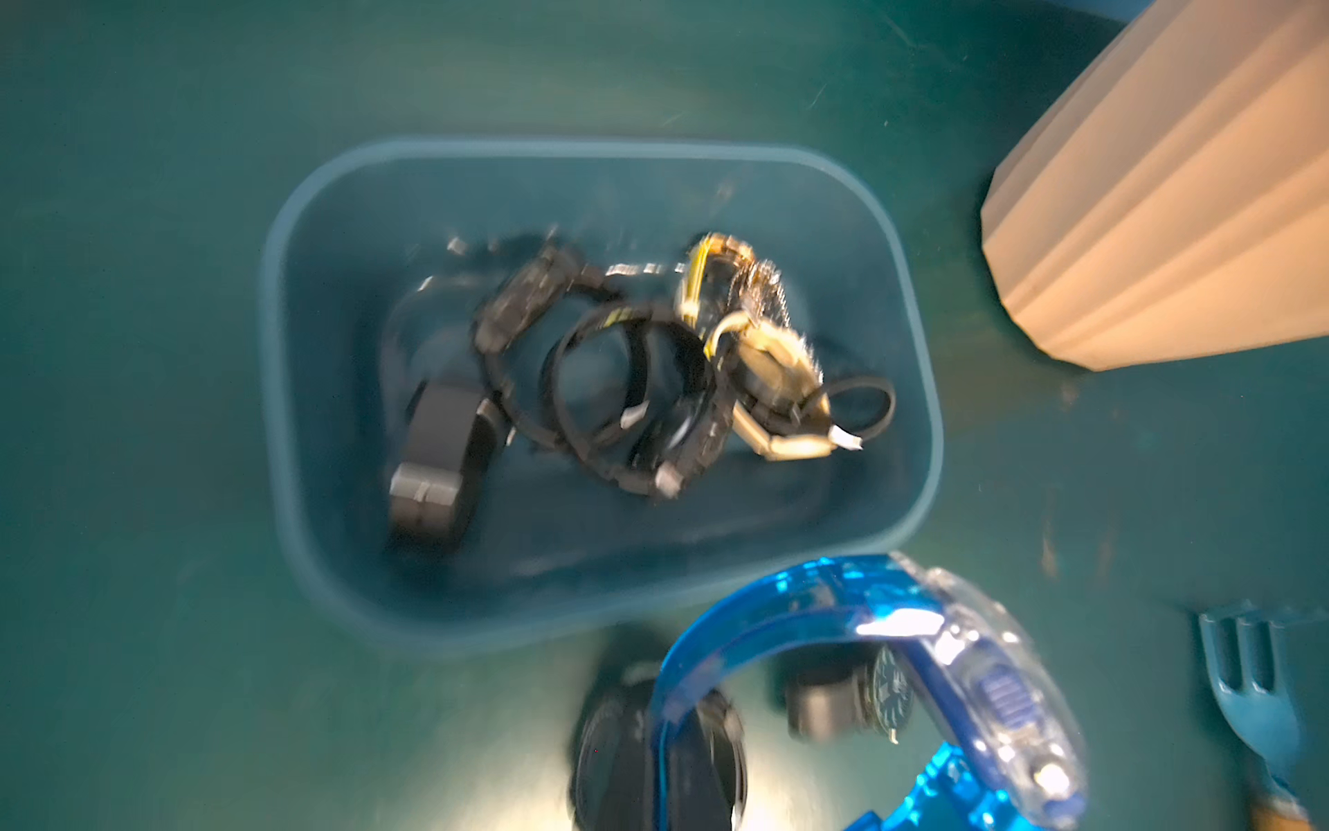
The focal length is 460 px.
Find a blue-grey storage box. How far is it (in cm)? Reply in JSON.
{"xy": [574, 555], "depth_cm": 21.1}
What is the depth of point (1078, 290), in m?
0.251
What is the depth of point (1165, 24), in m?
0.202
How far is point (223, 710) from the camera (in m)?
0.177
